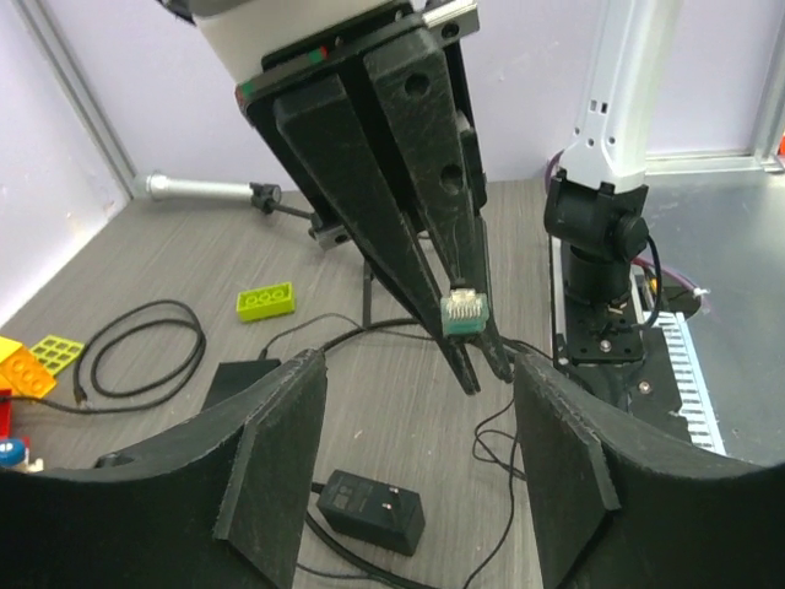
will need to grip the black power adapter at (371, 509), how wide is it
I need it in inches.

1.9

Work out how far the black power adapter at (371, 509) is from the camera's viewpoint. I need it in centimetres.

38.2

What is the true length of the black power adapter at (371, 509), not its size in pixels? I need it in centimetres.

8.0

